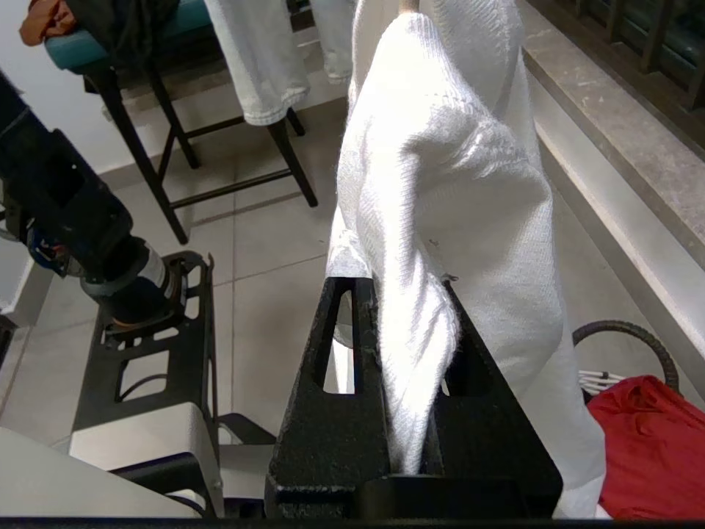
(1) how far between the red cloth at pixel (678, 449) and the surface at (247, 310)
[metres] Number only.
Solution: 0.930
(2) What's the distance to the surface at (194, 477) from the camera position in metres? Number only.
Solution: 0.431
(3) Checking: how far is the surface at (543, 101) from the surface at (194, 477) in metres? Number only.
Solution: 1.124
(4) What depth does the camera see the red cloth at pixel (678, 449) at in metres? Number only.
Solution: 0.439
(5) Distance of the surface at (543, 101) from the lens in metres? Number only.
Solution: 1.163
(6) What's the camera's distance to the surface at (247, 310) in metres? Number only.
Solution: 1.178
